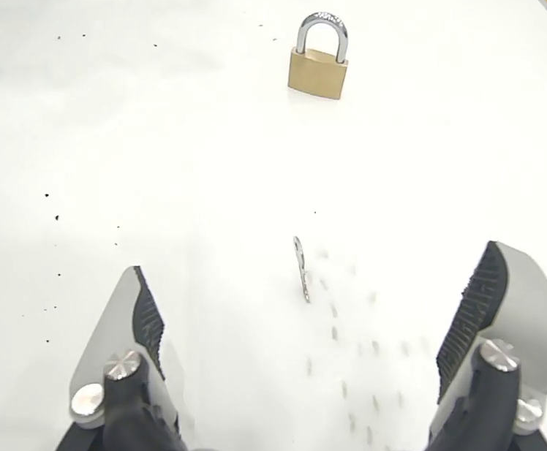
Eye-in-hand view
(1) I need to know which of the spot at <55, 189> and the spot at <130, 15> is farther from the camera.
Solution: The spot at <130, 15>.
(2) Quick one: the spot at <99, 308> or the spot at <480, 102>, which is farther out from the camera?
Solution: The spot at <480, 102>.
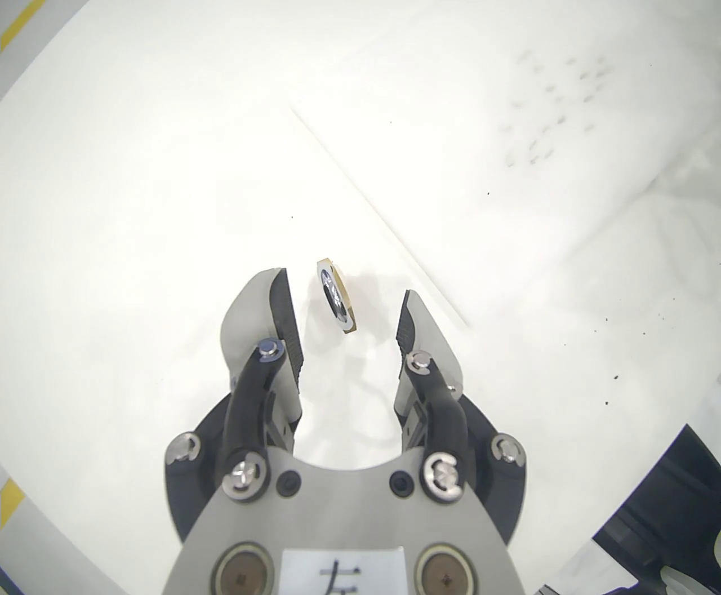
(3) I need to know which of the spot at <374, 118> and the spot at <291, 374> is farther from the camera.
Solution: The spot at <374, 118>.
